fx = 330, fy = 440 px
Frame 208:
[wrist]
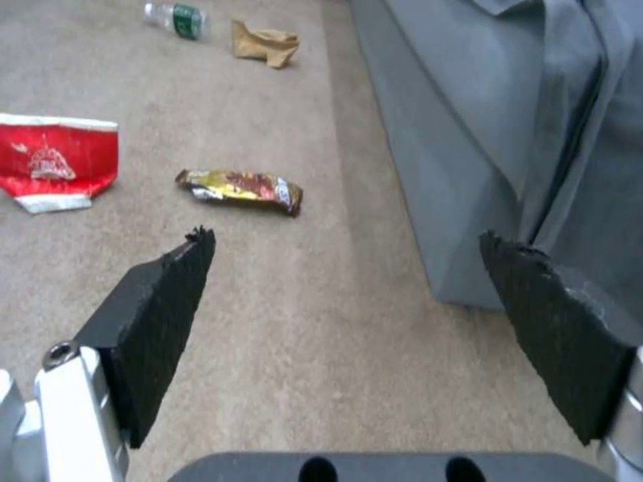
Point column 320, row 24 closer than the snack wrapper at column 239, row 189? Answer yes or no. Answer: no
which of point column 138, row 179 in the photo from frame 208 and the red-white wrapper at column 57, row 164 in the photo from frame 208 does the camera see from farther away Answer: point column 138, row 179 in the photo from frame 208
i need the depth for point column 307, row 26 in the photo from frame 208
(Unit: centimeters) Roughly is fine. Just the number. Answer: 120
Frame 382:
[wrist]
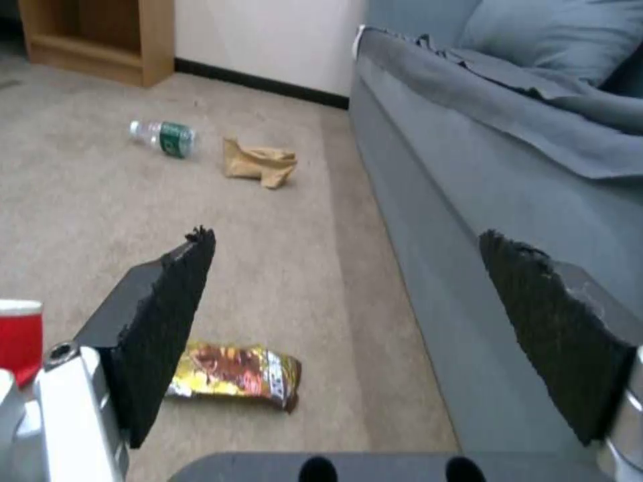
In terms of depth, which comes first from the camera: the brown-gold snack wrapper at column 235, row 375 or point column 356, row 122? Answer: brown-gold snack wrapper at column 235, row 375
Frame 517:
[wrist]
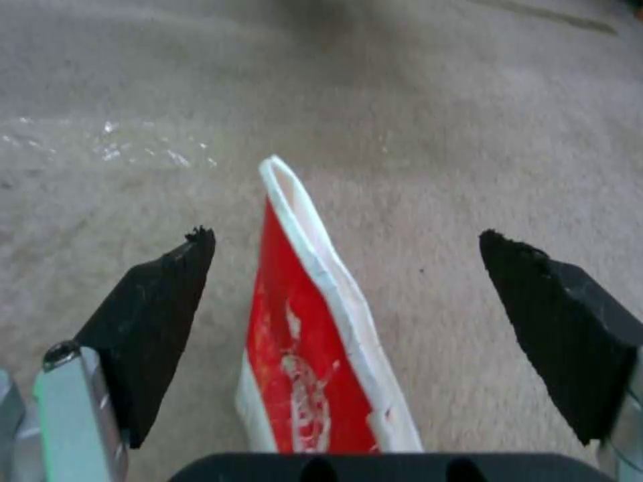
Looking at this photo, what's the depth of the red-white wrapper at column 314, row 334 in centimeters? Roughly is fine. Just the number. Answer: 14
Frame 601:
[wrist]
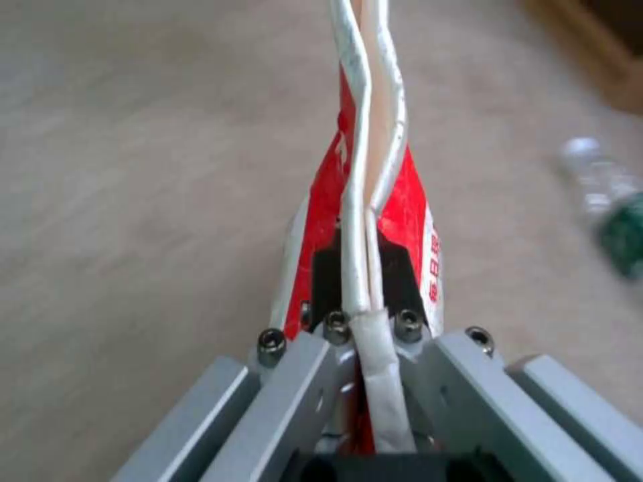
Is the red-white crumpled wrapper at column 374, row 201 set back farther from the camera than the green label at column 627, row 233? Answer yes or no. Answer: no
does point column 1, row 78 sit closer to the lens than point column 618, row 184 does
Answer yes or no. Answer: yes
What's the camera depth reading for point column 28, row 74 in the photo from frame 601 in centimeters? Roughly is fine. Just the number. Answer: 19
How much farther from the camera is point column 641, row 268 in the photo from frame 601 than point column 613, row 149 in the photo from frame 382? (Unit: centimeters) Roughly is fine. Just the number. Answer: 12
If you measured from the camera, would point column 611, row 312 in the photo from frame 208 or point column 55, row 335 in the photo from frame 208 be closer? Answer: point column 611, row 312 in the photo from frame 208
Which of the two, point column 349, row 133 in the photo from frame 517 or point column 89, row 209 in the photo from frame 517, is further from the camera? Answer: point column 349, row 133 in the photo from frame 517
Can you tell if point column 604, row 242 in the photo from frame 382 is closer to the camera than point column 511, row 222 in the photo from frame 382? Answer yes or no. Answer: yes
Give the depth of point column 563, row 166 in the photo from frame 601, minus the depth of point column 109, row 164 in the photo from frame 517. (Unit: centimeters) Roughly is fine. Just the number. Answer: 21
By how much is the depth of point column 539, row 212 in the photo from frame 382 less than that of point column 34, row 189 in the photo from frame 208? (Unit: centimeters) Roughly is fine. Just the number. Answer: 16
